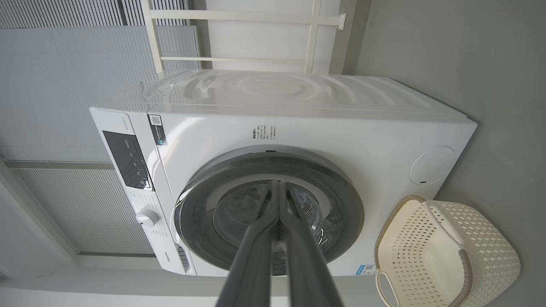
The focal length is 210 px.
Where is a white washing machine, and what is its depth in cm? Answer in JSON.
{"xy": [211, 132], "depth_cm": 40.6}
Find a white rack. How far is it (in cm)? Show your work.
Pixel: (313, 19)
Endpoints: (148, 36), (316, 36)
Apparent size = 316 - 148 = 168 px
Physical size ≈ 77.3 cm
Distance from the camera = focal length × physical size / apparent size = 210 × 77.3 / 168 = 96.6 cm
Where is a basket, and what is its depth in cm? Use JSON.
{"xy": [448, 260], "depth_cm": 49.4}
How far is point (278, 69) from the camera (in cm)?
111.5
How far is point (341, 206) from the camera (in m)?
0.458
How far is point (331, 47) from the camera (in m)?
1.071
